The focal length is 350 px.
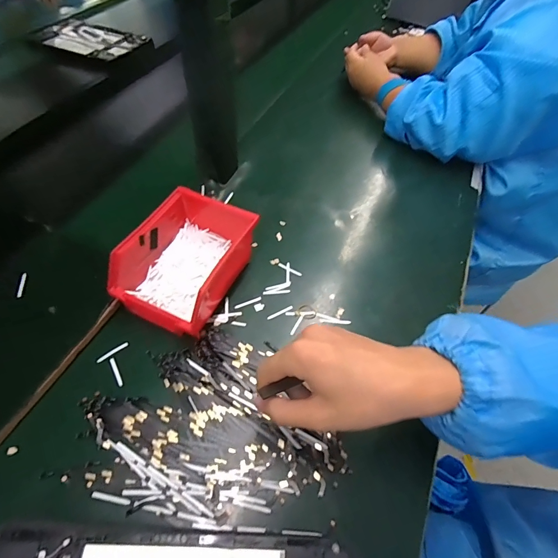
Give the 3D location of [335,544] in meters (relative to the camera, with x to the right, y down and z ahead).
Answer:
(0.038, 0.179, 0.235)

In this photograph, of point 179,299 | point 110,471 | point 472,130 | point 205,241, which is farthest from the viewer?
point 472,130

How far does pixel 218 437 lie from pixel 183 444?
0.099ft

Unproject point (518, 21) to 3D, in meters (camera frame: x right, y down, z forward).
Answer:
(0.322, -0.346, 0.468)

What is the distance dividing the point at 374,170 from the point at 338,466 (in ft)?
1.48

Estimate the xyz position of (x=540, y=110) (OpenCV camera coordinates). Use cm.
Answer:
(36.0, -23.2, 48.1)

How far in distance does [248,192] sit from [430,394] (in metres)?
0.38

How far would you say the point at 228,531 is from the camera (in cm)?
27.8

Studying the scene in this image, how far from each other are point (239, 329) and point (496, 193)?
1.658 feet

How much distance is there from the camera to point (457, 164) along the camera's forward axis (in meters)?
0.59

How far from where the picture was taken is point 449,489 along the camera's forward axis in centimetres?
46.6

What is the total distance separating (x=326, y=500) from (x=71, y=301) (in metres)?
0.38

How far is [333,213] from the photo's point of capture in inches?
19.76

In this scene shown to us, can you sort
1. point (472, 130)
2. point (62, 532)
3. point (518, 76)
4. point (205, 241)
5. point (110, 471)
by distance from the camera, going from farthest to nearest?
point (472, 130)
point (518, 76)
point (205, 241)
point (110, 471)
point (62, 532)

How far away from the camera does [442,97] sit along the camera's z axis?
1.761 ft

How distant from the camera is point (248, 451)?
0.31 meters

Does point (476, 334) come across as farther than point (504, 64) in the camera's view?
No

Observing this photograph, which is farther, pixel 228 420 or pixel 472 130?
pixel 472 130

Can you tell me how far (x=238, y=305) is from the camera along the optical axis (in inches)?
15.70

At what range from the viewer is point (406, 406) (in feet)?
0.72

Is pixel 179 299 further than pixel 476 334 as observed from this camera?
Yes

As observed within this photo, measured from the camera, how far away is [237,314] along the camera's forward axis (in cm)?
39.3

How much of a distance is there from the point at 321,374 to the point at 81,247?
0.38m
